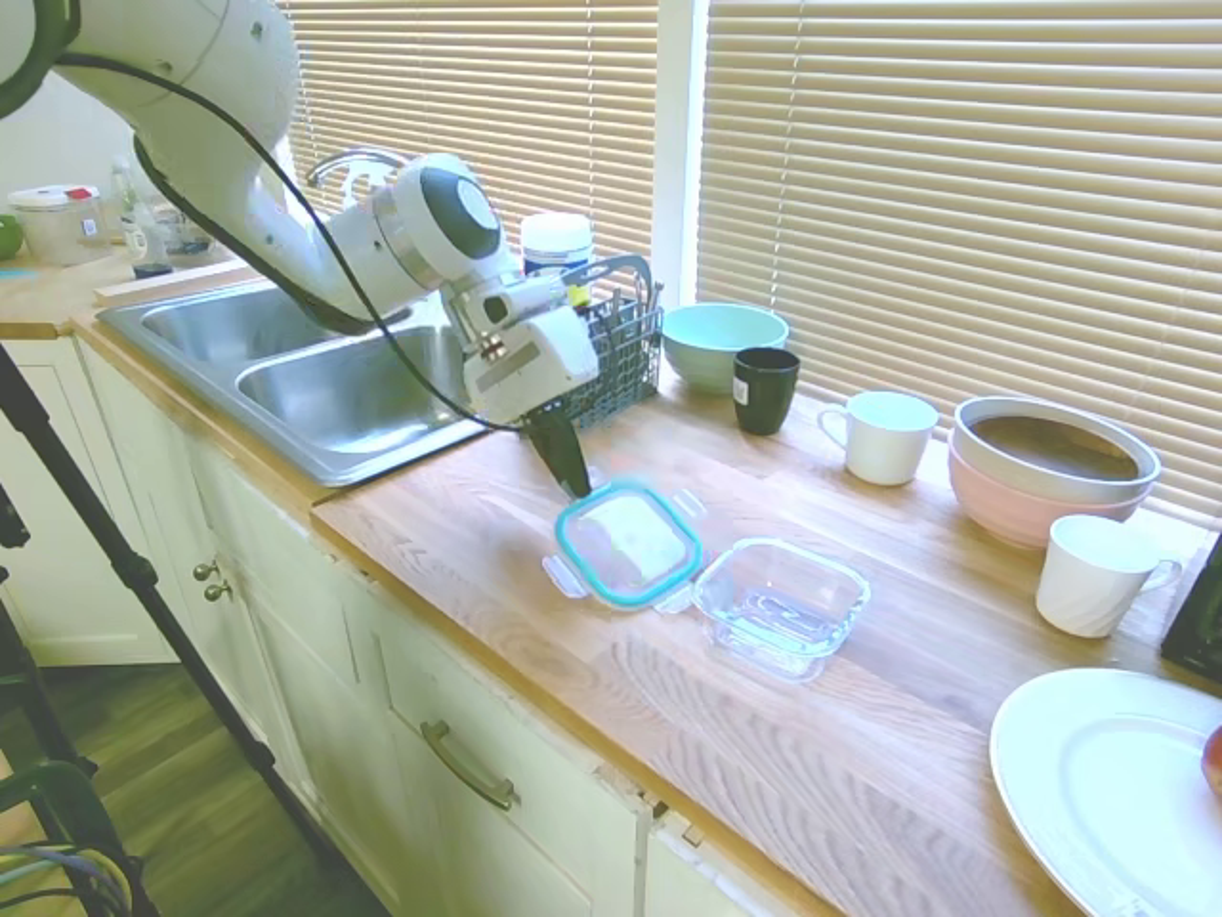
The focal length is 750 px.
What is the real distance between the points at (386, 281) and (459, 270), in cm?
6.1
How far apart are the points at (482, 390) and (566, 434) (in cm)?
11.8
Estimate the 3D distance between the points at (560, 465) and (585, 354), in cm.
13.0
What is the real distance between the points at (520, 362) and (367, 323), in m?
0.14
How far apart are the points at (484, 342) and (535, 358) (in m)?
0.07
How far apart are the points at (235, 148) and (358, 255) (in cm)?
17.3
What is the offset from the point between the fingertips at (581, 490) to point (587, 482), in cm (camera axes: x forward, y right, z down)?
-0.5, 0.6, -0.8
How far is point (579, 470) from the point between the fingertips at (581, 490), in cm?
2.2
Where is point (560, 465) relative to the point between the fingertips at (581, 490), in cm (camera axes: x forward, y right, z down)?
-1.2, -2.0, -2.5
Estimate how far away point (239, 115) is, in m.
0.42
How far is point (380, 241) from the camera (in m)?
0.61
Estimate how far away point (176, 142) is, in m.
0.43
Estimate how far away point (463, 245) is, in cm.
61.8
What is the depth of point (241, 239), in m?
0.55
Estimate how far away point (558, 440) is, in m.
0.73
